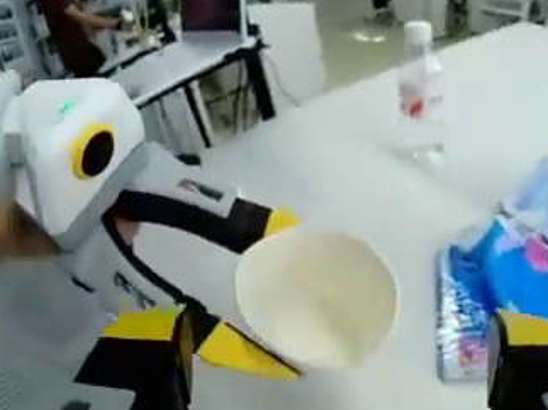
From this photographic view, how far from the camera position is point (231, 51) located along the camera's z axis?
57.5 centimetres

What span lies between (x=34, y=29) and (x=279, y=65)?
126.12 inches

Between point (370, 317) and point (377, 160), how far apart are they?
0.354 m

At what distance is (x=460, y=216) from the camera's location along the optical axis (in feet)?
1.128

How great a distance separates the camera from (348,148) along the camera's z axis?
1.661ft

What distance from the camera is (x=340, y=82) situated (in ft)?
8.898

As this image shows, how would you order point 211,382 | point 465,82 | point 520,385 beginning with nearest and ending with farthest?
point 520,385
point 211,382
point 465,82

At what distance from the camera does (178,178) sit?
0.198 m

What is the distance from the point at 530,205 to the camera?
0.304 m

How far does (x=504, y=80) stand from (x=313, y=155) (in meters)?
0.407

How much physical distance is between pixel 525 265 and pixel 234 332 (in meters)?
0.255

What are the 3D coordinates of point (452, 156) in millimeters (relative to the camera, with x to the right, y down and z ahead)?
(231, -59, 423)

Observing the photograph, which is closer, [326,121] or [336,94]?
[326,121]

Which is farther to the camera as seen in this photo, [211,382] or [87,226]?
[211,382]

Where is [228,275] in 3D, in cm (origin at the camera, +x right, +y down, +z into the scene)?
(-5.0, 7.6, 37.9)

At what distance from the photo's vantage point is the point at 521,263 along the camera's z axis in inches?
10.20

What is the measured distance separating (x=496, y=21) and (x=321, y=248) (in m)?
3.330

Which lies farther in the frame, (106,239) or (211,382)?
(211,382)

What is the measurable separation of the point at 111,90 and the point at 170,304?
0.333 feet

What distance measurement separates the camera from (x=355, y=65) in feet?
9.634

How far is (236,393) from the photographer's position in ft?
0.884

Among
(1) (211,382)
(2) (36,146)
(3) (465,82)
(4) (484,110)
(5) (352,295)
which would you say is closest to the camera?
(2) (36,146)

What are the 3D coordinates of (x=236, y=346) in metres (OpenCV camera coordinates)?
(-0.019, 0.066, 0.157)
